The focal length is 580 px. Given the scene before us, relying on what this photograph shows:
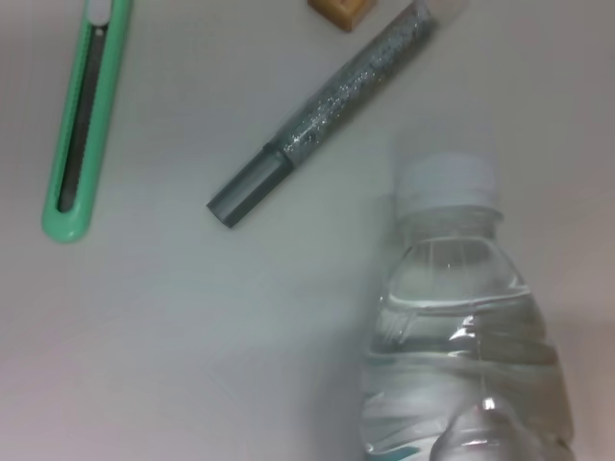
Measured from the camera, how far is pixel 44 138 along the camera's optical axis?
21.8 centimetres

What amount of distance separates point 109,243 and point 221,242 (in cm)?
4.0

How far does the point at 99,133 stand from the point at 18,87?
38 millimetres

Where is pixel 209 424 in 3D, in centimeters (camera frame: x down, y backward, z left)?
(6.5, -19.9, 3.6)

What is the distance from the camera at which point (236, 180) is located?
20.8 cm

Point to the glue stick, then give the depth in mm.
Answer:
[327,120], 211 mm

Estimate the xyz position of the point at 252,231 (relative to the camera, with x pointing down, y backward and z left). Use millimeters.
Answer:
(0, -212, 23)

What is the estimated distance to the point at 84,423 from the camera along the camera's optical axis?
199 millimetres

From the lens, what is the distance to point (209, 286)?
208mm

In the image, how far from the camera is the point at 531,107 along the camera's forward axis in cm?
22.3

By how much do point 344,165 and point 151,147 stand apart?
0.072m

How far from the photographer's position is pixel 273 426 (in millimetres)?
199

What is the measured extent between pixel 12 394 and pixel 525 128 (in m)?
0.206

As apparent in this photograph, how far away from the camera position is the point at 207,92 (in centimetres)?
22.3

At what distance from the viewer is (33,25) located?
0.746 feet
